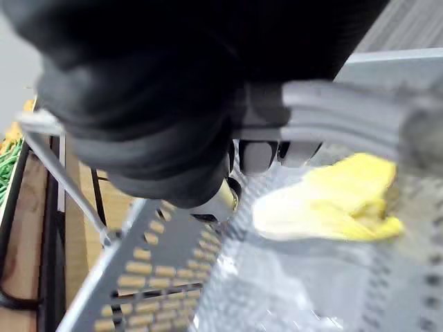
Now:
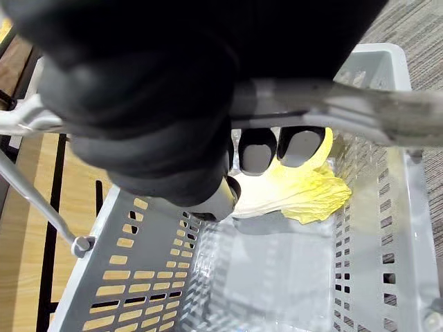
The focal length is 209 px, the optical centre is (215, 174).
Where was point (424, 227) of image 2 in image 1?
out of view
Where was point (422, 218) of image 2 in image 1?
out of view
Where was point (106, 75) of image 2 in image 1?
on the gripper
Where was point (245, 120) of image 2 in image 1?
on the gripper
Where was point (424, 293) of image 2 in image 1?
out of view
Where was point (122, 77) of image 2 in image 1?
on the gripper
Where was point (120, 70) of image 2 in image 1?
on the gripper
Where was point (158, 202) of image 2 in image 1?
hidden
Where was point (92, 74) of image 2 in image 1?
on the gripper
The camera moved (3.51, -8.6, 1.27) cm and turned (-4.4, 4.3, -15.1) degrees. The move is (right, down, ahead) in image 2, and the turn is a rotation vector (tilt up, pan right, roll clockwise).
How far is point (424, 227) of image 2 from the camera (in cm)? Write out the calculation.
Match in image 1: out of view, so can't triangulate
Estimated depth ≈ 12.5 cm
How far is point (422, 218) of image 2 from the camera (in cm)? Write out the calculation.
Match in image 1: out of view, so can't triangulate
Estimated depth ≈ 12.7 cm
